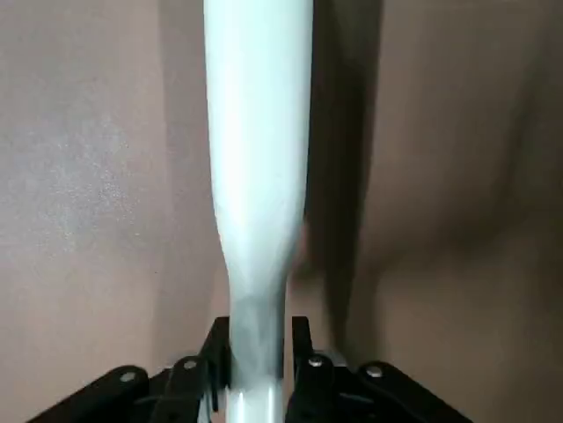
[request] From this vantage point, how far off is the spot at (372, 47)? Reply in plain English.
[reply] The camera is 16.9 centimetres from the spot at (372, 47).
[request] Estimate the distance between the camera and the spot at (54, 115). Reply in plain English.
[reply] Around 18.0 centimetres.
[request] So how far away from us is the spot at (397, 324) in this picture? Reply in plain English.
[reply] It's roughly 20.5 centimetres from the lens.
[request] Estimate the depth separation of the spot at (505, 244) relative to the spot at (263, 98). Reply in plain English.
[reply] That's about 8.2 centimetres.
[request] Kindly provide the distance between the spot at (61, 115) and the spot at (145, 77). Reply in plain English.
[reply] Around 5.1 centimetres.
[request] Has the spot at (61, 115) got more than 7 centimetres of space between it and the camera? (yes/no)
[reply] yes
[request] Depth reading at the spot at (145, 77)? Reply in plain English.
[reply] About 17.4 centimetres from the camera.
